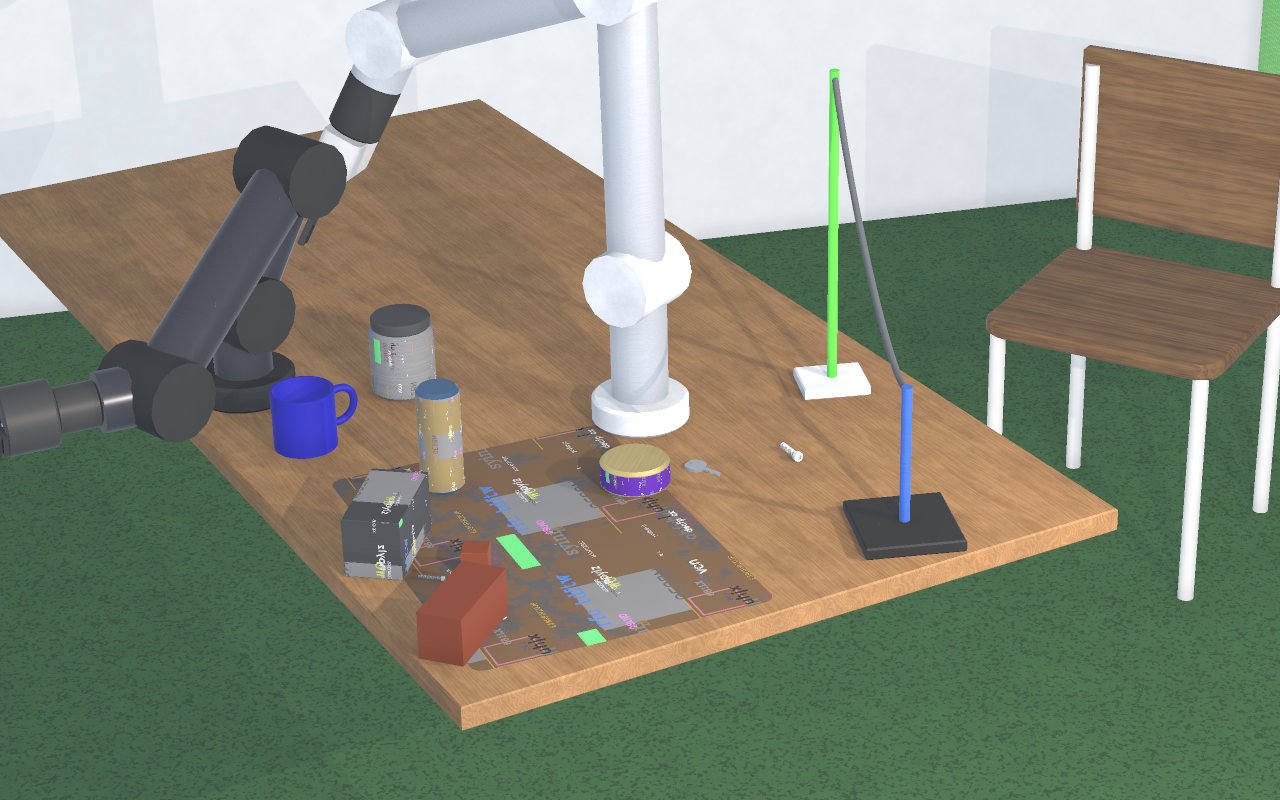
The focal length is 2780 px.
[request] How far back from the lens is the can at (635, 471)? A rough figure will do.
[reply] roughly 3.3 m
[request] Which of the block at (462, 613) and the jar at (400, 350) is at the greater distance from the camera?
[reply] the jar
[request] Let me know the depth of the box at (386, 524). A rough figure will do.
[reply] roughly 3.1 m
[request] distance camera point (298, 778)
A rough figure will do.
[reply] roughly 4.5 m
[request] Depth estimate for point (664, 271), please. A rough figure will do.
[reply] roughly 3.4 m
